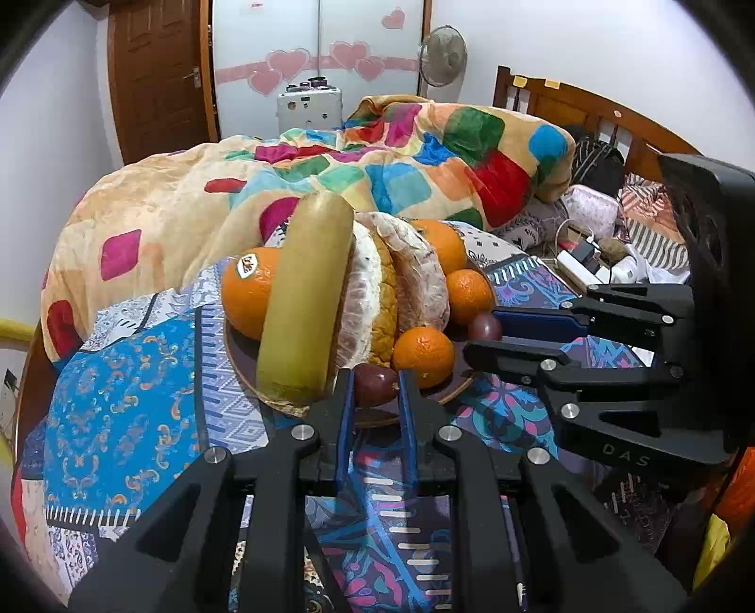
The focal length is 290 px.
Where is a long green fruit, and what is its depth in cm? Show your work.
Position in the image: (310, 273)
Edges: (271, 291), (338, 303)
Apparent size = sqrt((338 - 271)^2 + (303 - 291)^2) = 68 px
Real size: about 3.4 cm
Distance = focal length * real size / apparent size = 290 * 3.4 / 68 = 14.5 cm
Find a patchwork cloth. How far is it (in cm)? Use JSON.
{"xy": [163, 218], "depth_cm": 36.7}
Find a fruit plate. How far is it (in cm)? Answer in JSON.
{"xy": [242, 350], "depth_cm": 17.0}
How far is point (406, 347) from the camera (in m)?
0.145
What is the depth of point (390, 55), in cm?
145.5
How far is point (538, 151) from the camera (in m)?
0.465
